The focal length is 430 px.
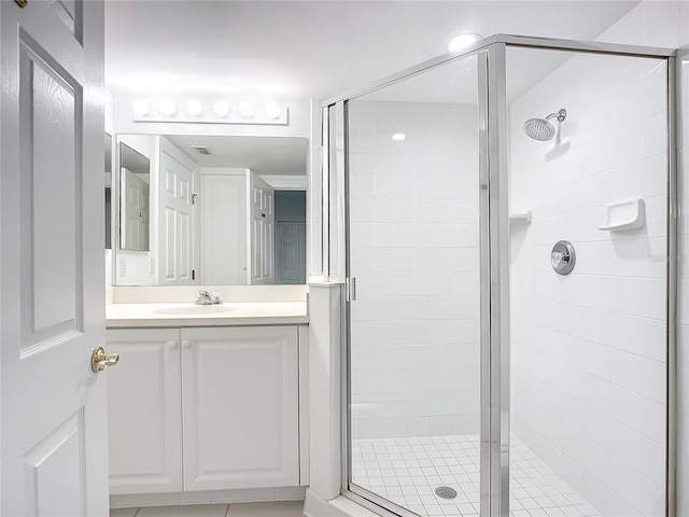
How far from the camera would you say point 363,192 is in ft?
6.17

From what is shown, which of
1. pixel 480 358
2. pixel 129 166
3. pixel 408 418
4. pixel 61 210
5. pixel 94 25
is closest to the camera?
pixel 61 210

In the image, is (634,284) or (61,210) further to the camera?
(634,284)

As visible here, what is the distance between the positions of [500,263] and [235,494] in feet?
5.40

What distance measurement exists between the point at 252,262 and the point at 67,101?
167 cm

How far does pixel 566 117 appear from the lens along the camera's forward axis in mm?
1704

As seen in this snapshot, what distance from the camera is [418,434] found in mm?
1850

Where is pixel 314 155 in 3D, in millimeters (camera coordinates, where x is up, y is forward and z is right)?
(610, 2557, -176)

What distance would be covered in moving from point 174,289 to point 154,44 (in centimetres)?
128

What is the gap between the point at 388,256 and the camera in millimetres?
1841

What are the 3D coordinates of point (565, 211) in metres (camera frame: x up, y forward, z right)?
(0.19, 1.73, 0.89)

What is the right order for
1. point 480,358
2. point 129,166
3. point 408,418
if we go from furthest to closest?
point 129,166 → point 408,418 → point 480,358

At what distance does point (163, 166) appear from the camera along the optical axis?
98.0 inches

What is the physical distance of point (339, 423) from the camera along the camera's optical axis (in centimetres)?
193

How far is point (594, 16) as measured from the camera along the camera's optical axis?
5.40ft

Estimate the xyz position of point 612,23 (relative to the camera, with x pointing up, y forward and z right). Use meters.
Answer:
(0.92, 1.69, 1.05)

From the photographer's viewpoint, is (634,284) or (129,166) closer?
(634,284)

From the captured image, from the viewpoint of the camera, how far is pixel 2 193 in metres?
0.66

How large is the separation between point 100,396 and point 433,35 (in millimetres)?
1758

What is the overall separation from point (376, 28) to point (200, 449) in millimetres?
1977

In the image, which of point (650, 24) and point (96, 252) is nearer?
point (96, 252)

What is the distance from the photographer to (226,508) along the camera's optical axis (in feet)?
6.65

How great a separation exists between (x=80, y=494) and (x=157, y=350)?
102cm
